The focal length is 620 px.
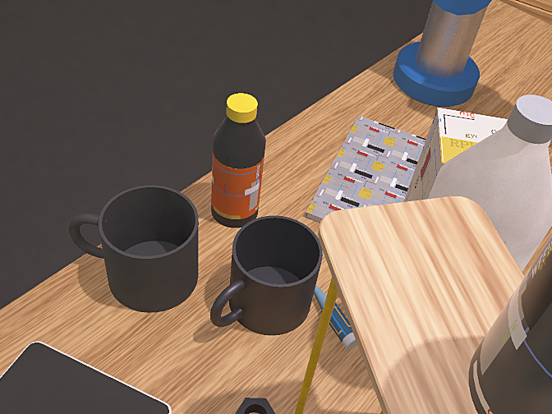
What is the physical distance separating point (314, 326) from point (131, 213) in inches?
8.58

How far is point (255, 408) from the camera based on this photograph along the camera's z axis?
55.5 cm

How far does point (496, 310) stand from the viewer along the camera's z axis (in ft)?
1.090

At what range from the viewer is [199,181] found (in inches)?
29.52

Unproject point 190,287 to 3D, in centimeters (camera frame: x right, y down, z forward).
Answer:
(-8.6, 8.1, 63.0)

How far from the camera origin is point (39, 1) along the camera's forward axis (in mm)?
2616

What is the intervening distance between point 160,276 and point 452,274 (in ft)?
1.027

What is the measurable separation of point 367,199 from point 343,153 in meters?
0.082

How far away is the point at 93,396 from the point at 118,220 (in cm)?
17.0

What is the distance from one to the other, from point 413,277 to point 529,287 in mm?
103

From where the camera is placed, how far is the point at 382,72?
0.942 meters

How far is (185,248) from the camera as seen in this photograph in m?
0.574

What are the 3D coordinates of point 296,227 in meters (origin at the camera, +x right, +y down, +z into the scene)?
(0.021, 0.020, 0.612)

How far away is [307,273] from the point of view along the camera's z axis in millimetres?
638

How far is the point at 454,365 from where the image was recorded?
307mm

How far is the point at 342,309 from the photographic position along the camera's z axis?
2.116 feet

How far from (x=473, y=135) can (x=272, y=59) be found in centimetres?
206.4

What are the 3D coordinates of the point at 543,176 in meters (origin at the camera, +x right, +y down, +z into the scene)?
(0.177, -0.020, 0.406)
